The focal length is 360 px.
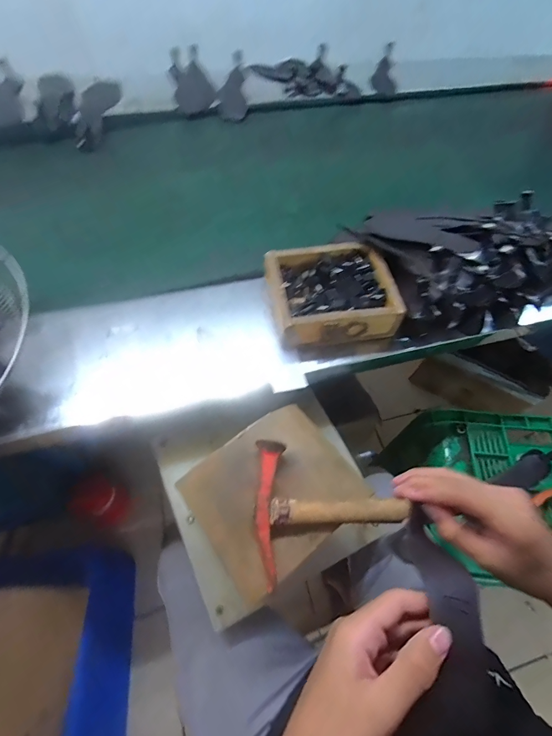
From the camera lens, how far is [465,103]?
3.348 ft

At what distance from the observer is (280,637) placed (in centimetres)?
51.6

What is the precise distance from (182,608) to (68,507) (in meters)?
0.619

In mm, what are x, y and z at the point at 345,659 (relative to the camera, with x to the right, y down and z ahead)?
(44, 188, 229)

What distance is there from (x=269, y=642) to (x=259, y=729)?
0.301 ft

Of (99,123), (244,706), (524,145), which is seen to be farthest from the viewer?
(524,145)

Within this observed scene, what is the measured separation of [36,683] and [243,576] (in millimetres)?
546

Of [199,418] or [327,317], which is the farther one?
[199,418]

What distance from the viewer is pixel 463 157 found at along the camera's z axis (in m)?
1.114

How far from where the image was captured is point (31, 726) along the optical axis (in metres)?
0.588

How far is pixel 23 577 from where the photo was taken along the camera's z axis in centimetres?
97.8

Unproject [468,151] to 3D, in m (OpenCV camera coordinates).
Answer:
(0.592, -0.667, 1.094)

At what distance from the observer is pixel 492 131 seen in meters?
1.024

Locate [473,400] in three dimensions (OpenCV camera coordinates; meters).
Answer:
(0.725, 0.119, 1.310)

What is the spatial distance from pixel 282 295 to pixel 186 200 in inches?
15.09

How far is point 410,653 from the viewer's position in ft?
0.726

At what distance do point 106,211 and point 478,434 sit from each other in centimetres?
88.3

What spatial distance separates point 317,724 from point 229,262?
725mm

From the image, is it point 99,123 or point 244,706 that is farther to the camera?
point 99,123

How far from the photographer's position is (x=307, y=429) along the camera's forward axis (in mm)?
445

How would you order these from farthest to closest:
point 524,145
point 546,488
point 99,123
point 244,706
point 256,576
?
point 524,145, point 99,123, point 546,488, point 244,706, point 256,576

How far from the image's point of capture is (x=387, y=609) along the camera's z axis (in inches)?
9.89

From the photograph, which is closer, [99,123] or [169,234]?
[169,234]
